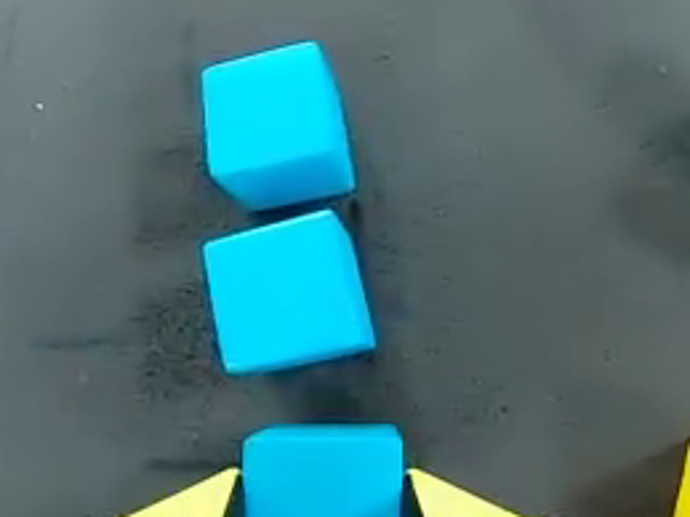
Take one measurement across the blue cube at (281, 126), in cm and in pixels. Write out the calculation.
True span ≈ 3.2 cm
Edge pixels: (205, 142), (341, 114)
Apparent span = sqrt((341 - 205)^2 + (142 - 114)^2) = 139 px
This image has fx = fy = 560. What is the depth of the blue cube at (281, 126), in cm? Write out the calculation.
Depth = focal length * true span / apparent span = 560 * 3.2 / 139 = 12.9 cm
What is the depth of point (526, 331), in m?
0.134
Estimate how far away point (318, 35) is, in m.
0.161
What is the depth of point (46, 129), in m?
0.177
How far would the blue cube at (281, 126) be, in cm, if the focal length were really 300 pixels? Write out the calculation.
Depth = focal length * true span / apparent span = 300 * 3.2 / 139 = 6.9 cm
